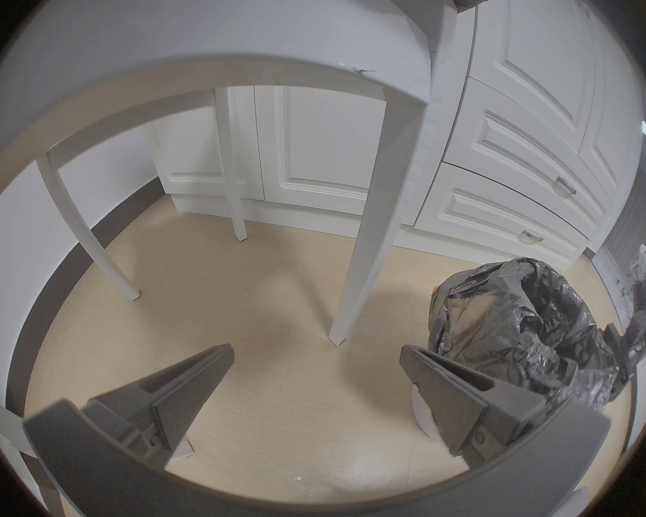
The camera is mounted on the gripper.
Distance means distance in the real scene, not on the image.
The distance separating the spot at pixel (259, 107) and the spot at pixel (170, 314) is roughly four hundred eighty-one millimetres.
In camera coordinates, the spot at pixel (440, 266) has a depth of four hundred eighty-two millimetres.
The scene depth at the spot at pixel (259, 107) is three hundred six millimetres.
